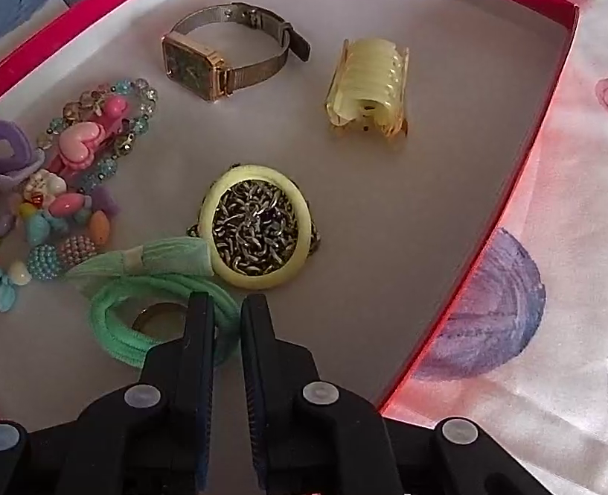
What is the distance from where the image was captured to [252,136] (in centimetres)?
17.3

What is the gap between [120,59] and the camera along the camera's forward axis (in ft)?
0.64

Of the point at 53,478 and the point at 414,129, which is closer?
the point at 53,478

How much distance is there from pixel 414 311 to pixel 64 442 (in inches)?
4.11

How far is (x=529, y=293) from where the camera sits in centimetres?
14.1

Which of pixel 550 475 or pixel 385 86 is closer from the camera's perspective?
pixel 550 475

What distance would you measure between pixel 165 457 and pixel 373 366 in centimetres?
7.6

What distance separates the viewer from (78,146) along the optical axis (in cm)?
15.5

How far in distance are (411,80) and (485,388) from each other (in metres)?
0.13

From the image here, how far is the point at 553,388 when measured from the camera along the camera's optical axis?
4.96 inches

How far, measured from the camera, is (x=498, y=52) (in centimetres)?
19.0

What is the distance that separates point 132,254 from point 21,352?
58 millimetres

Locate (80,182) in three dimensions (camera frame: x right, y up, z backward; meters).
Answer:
(-0.084, 0.024, -0.158)

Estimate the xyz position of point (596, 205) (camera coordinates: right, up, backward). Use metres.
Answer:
(0.119, 0.012, -0.157)

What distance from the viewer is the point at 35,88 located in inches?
7.30

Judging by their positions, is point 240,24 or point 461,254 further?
point 240,24

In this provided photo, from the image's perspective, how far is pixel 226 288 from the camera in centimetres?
14.0
